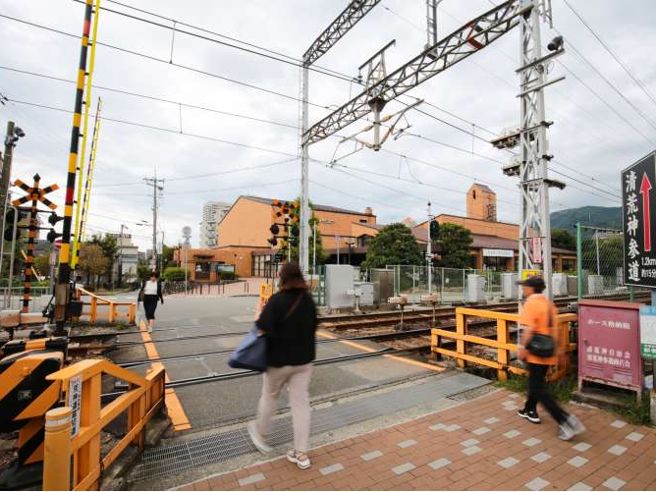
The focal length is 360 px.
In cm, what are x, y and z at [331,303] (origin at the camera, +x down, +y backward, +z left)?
(222, -1377, -15)

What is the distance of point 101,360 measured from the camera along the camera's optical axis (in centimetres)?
268

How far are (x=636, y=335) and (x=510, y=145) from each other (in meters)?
5.04

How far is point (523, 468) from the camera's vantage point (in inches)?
119

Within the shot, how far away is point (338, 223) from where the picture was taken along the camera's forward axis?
178 ft

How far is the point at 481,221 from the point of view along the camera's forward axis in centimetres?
5014

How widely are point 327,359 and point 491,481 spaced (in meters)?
4.22

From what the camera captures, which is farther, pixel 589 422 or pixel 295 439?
pixel 589 422

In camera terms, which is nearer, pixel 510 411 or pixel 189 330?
pixel 510 411

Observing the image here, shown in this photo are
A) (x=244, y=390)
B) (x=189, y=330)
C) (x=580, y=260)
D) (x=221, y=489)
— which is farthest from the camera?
(x=189, y=330)

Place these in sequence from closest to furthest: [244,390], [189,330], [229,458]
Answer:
[229,458] → [244,390] → [189,330]

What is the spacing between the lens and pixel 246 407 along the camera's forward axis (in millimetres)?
4610

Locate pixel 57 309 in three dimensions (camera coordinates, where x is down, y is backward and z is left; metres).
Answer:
(0.81, -4.67, 3.40)

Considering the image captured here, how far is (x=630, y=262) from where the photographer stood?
15.8ft

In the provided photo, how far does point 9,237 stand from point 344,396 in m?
11.4

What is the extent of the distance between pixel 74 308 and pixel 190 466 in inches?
153

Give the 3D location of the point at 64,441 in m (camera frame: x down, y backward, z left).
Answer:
(1.15, -2.17, 1.54)

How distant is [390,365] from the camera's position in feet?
21.2

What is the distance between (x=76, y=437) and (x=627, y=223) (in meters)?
6.44

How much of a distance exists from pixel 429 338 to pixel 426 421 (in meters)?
5.63

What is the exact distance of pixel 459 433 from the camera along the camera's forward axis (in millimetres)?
3705

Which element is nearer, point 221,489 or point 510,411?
point 221,489

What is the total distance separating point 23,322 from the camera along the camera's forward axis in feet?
26.1
